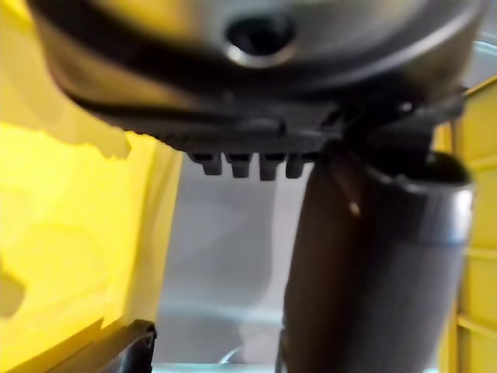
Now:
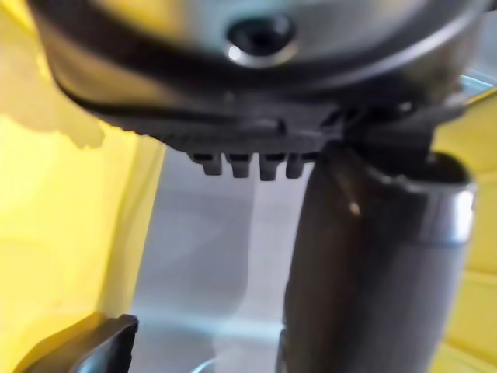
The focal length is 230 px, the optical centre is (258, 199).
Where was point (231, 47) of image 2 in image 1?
moved
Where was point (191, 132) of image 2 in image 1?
on the gripper
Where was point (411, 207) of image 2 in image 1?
on the gripper
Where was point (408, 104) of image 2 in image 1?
on the gripper
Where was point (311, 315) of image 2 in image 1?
on the gripper
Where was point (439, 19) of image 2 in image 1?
on the gripper
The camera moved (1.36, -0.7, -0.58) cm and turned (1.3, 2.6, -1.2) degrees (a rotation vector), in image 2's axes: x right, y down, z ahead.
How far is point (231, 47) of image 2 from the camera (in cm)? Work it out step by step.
Match in image 1: it moved, so can't triangulate
Depth ≈ 4.7 cm
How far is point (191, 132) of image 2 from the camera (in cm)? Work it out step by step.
Match in image 1: it moves with the camera, so can't triangulate
Depth ≈ 6.1 cm
